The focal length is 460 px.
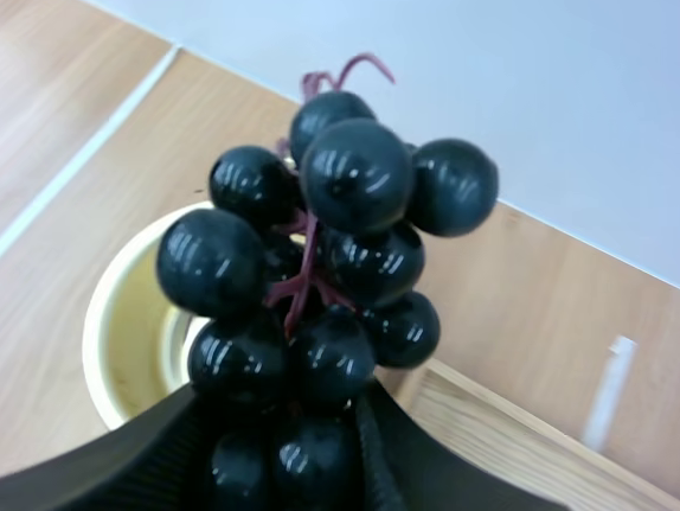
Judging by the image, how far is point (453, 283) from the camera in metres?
0.350

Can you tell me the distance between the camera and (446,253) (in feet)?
1.178

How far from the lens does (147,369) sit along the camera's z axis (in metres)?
0.263

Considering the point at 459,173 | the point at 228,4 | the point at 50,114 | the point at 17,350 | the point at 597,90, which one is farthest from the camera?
the point at 50,114

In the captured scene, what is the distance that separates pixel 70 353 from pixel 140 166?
0.521 ft

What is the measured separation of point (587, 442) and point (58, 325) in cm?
38.0

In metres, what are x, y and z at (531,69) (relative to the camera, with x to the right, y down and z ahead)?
(0.109, -0.106, 0.264)

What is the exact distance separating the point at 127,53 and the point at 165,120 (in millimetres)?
89

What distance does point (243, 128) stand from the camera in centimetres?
40.3

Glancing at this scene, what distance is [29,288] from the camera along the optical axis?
0.343 metres

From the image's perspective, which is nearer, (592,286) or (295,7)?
(295,7)

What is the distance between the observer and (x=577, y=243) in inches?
14.28

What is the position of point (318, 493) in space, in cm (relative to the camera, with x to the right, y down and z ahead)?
(-0.4, 4.7, 8.8)

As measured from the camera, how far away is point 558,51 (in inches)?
9.70

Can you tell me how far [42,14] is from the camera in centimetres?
45.1

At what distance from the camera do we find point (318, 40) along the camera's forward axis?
34.1 cm

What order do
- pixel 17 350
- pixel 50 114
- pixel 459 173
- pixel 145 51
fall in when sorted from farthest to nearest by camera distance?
pixel 145 51
pixel 50 114
pixel 17 350
pixel 459 173

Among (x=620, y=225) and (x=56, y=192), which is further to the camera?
(x=56, y=192)

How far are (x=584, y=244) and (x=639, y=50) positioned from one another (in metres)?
0.173

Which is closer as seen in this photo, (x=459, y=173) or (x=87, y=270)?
(x=459, y=173)

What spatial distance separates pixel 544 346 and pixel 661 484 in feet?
0.364

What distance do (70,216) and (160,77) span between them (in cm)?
15.2

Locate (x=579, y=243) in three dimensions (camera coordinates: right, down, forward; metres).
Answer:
(0.190, -0.009, 0.363)
